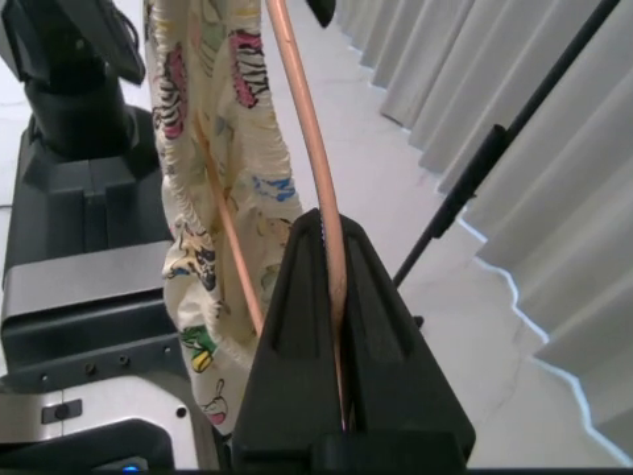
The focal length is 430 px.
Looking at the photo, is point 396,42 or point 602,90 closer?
point 602,90

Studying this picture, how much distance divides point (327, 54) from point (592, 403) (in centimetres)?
207.3

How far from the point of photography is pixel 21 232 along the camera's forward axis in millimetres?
364

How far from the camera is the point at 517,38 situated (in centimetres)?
150.9

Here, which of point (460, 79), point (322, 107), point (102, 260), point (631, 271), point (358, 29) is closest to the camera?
point (102, 260)

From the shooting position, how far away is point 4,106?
145.7 centimetres

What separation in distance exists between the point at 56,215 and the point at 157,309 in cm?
14.2

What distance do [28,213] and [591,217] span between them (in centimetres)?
144.8

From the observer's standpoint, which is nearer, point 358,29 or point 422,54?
point 422,54

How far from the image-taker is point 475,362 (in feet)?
4.460

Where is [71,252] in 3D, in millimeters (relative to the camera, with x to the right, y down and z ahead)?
(-216, 13, 359)

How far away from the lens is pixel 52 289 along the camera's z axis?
0.331 m

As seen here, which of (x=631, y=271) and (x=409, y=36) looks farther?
(x=409, y=36)

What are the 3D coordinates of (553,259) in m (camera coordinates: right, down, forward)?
(0.781, 0.072, 1.450)

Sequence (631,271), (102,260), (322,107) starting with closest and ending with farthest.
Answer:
(102,260) → (631,271) → (322,107)

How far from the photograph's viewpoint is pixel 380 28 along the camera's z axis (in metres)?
2.299

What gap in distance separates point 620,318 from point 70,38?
1433 mm

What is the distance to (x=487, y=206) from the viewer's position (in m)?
1.703

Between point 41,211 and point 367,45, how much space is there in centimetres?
233.8

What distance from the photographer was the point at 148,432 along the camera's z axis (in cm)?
30.0

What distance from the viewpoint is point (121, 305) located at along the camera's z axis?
1.113ft

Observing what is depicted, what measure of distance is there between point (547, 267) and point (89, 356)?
1.486 m

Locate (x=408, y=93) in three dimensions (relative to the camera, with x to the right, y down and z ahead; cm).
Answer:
(43.9, -69.9, 208.3)
